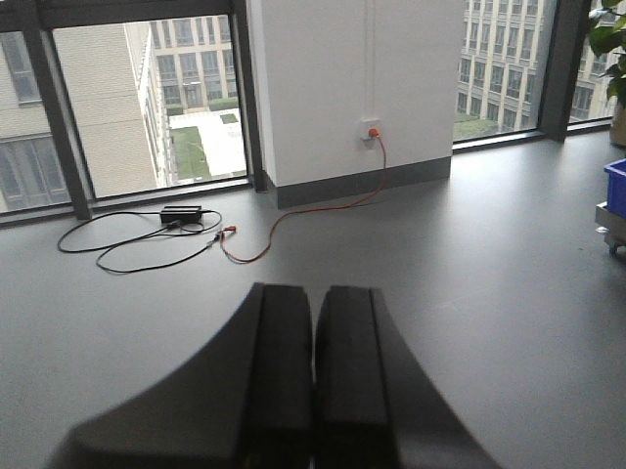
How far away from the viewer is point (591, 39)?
260.0cm

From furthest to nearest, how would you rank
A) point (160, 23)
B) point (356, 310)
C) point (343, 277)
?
1. point (160, 23)
2. point (343, 277)
3. point (356, 310)

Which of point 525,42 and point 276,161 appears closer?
point 276,161

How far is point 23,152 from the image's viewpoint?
2.074 m

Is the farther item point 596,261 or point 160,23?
point 160,23

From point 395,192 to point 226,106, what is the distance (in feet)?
2.868

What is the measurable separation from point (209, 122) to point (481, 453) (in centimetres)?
226.5

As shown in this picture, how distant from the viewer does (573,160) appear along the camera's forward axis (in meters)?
2.429

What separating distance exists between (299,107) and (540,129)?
5.069 feet

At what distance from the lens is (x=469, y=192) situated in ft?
7.141

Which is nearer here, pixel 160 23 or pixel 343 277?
pixel 343 277

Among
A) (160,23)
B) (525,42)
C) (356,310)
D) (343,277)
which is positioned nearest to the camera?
(356,310)

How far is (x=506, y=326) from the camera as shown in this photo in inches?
54.44

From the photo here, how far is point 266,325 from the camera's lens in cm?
10.0

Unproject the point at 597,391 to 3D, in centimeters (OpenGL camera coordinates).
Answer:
(70.1, -42.5, -116.4)

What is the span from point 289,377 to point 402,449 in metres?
0.025

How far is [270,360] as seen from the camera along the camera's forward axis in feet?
0.297

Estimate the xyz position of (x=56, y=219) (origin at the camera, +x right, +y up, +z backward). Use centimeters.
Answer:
(-108.8, -2.6, -215.2)

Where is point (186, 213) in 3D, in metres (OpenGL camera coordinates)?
(-0.499, 0.000, -2.074)

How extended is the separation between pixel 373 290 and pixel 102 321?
5.106 feet

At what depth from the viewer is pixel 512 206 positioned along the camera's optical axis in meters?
2.033

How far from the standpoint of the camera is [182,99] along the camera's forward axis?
217.1 cm

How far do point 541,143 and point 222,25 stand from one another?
5.909 feet
